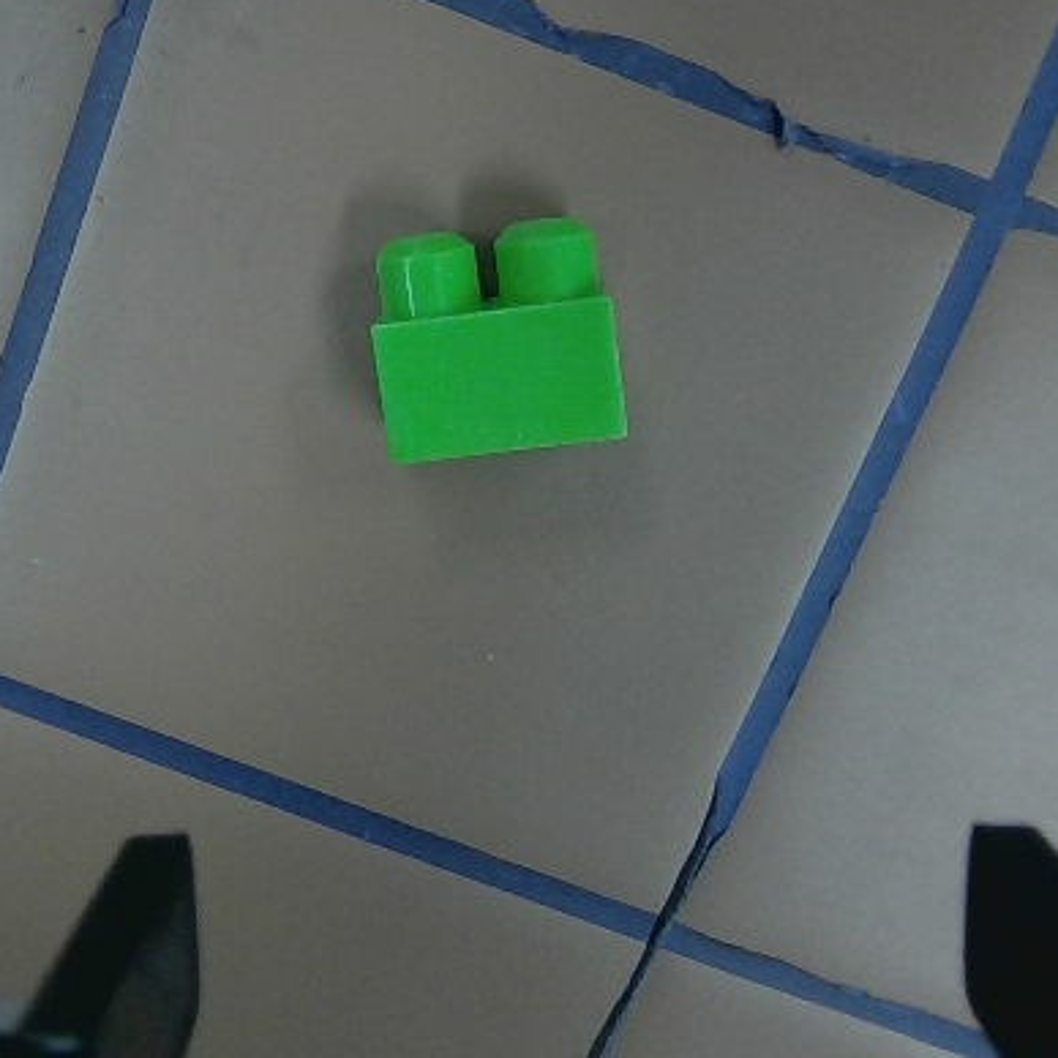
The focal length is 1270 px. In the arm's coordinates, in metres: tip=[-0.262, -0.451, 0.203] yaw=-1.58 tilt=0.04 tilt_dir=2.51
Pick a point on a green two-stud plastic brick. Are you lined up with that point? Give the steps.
Green two-stud plastic brick: at (497, 347)
Spot straight below the gripper: (545, 511)
Gap right in the image ≈ -0.011 m
Gap up in the image ≈ 0.050 m
Image right, in the arm's axes = (cos(yaw), sin(yaw)) = (cos(-1.58), sin(-1.58)) = (-0.009, -1.000)
Image up, in the arm's axes = (-sin(yaw), cos(yaw)) = (1.000, -0.009)
Move = gap right × image right + gap up × image up = -0.011 × (-0.009, -1.000) + 0.050 × (1.000, -0.009) = (0.050, 0.011) m
New position = tip + move = (-0.262, -0.451) + (0.050, 0.011) = (-0.212, -0.440) m
Length of the move = √(0.050² + 0.011²) = 0.051 m
Lined up (within 0.02 m)? 0.051 ≥ 0.02, so no
